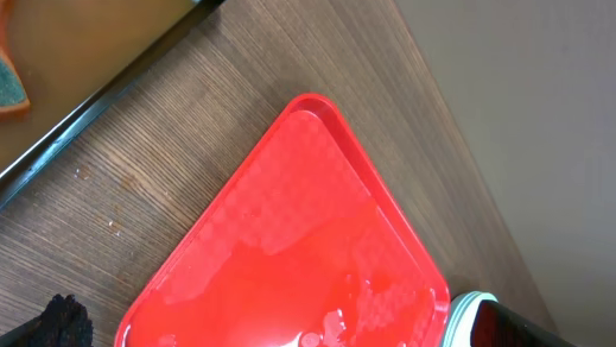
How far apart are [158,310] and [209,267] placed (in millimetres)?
50

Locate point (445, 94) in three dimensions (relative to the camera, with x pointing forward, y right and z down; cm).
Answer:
(56.7, 19.5, -11.2)

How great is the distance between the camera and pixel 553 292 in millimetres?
855

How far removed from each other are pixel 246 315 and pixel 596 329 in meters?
0.927

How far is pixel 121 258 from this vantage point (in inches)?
10.10

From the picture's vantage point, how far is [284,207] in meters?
0.358

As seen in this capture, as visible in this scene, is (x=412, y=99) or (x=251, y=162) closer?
(x=251, y=162)

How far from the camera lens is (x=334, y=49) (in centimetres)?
41.0

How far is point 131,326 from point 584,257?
765 millimetres

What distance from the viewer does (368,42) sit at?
0.450 m

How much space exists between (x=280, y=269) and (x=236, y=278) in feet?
0.160

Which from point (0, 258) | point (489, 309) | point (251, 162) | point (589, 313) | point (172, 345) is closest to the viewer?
point (489, 309)

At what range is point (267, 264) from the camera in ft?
1.129

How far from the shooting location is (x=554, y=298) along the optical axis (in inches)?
34.43

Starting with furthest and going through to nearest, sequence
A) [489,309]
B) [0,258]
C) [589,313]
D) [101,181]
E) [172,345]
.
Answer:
1. [589,313]
2. [172,345]
3. [101,181]
4. [0,258]
5. [489,309]

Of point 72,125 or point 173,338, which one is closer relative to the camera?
point 72,125

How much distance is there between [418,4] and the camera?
18.83 inches

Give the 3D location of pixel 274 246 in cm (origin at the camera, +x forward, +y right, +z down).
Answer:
(35.0, -3.1, 6.7)

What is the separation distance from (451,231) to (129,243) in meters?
0.474

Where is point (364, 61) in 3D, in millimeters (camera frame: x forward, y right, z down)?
(447, 64, -127)

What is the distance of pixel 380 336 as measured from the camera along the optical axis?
46.3 cm

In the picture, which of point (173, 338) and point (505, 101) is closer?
point (173, 338)

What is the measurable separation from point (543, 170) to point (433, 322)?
0.279 meters
